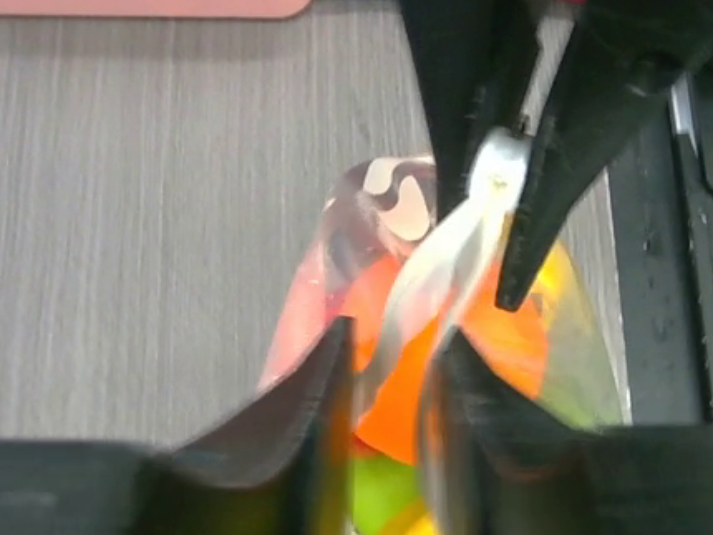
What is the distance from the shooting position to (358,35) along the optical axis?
0.433m

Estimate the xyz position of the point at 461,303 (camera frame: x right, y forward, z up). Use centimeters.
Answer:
(2.1, 13.0, -0.7)

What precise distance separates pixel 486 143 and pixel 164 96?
0.383 metres

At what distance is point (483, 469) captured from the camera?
0.072 meters

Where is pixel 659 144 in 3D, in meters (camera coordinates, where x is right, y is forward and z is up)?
(0.184, 0.379, 0.075)

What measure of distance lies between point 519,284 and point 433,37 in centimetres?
6.1

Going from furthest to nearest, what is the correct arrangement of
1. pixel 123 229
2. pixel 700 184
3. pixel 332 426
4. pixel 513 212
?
pixel 123 229 → pixel 700 184 → pixel 513 212 → pixel 332 426

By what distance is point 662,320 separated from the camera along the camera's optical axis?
35.7cm

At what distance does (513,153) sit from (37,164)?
0.437 metres

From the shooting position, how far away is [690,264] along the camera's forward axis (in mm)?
357

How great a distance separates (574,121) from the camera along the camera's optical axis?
10.3 cm

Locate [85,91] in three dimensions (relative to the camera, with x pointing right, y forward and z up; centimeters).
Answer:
(-19.2, 47.6, 12.5)

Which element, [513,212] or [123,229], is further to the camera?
[123,229]

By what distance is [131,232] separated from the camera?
1.451 feet

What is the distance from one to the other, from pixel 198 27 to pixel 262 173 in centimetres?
12.5

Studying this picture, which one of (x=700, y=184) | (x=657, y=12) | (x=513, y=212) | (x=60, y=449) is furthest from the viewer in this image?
(x=700, y=184)

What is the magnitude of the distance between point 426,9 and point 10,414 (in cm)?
42.9

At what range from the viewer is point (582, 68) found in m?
0.095

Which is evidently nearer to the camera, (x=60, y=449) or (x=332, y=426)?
(x=60, y=449)

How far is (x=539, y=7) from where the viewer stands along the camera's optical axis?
0.126 metres

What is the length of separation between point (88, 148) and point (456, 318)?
0.403m

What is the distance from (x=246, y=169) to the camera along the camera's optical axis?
432mm

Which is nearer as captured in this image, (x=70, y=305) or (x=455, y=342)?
(x=455, y=342)
